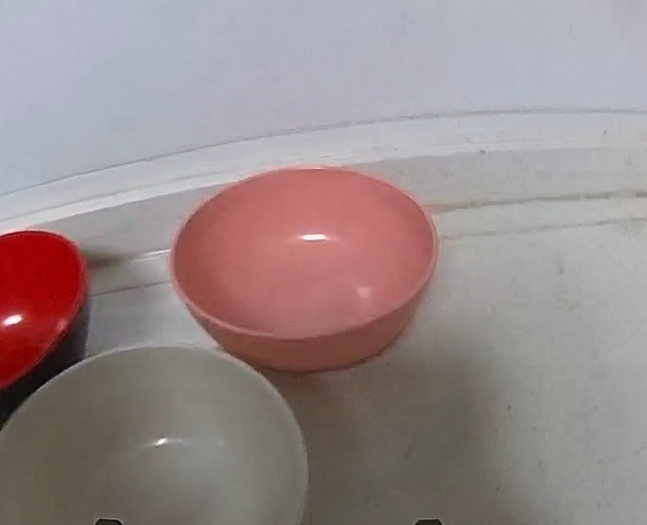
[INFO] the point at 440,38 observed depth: 31.6 cm
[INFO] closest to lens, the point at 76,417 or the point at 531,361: The point at 76,417
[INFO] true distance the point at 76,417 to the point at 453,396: 17.3 cm
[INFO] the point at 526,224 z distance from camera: 36.4 cm
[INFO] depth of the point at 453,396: 26.7 cm
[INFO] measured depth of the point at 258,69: 31.2 cm
